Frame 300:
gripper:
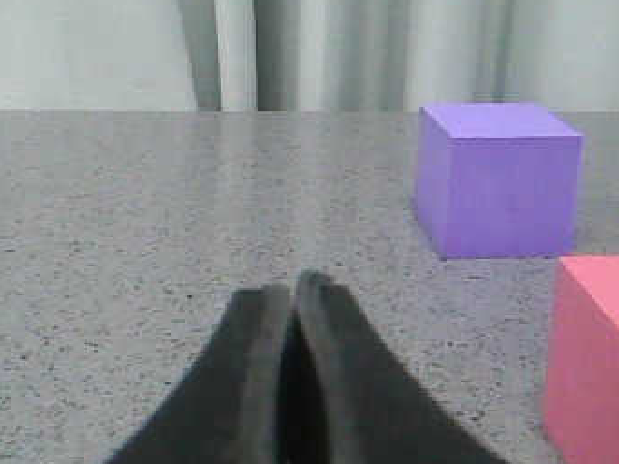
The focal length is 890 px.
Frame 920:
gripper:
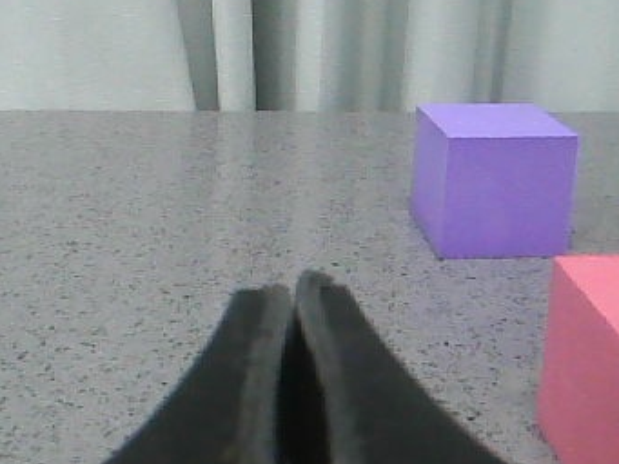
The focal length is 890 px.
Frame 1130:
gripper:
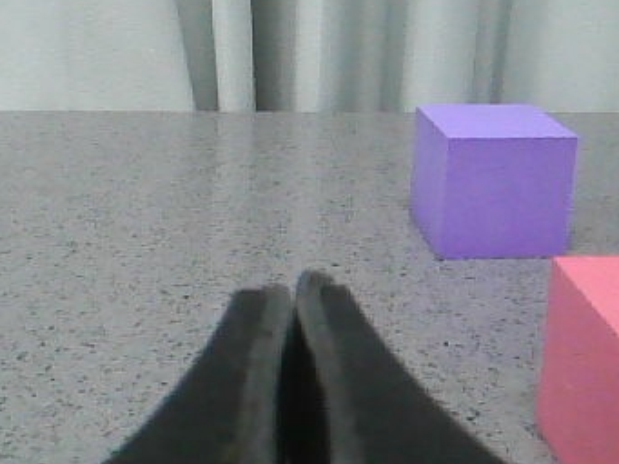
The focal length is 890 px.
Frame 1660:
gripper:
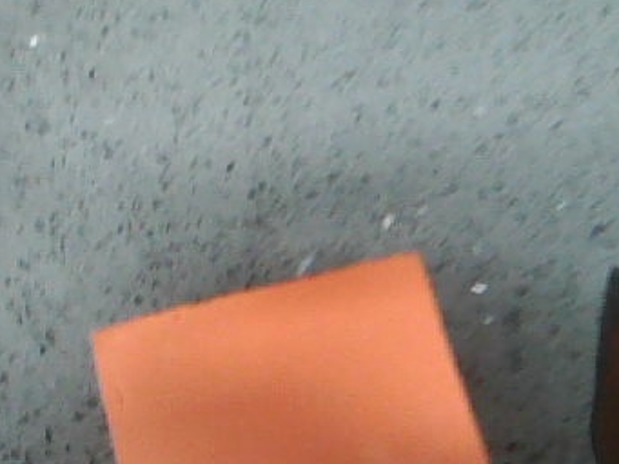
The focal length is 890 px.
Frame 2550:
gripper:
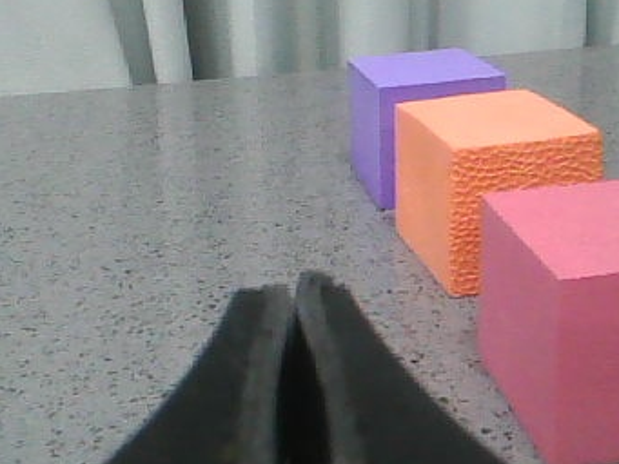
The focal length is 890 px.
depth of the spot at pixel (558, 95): 57.7 cm
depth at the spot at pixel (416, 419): 8.5 cm
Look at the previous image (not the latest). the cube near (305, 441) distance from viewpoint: 14.8 cm
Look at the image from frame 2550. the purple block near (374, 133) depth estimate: 41.1 cm
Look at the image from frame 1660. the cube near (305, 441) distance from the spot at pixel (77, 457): 7.6 cm
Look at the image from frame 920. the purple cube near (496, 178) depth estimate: 40.9 cm
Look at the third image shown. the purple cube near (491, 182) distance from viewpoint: 40.9 cm
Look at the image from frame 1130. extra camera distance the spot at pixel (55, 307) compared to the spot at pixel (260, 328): 26.1 cm
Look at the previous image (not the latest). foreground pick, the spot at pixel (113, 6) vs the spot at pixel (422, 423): The spot at pixel (422, 423)
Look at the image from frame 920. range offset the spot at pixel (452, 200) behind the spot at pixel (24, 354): 7.9 cm
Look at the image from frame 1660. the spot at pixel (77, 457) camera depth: 20.3 cm
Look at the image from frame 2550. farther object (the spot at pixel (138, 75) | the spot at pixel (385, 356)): The spot at pixel (138, 75)
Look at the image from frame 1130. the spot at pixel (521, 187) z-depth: 41.3 cm
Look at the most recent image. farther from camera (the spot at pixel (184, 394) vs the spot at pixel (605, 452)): The spot at pixel (605, 452)
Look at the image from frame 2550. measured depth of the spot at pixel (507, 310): 26.9 cm
